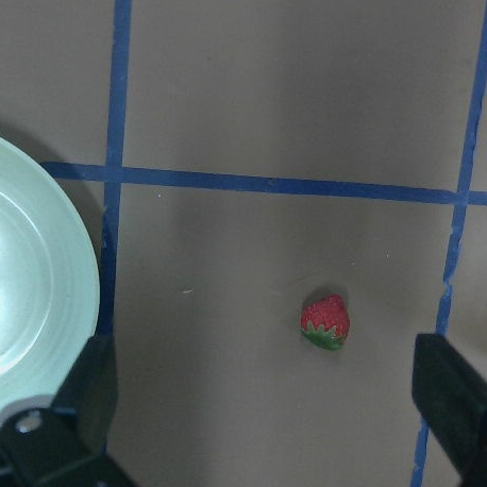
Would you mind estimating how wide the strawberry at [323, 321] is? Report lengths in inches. About 1.2 inches.
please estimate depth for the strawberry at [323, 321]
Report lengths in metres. It's roughly 0.318 metres from the lens.
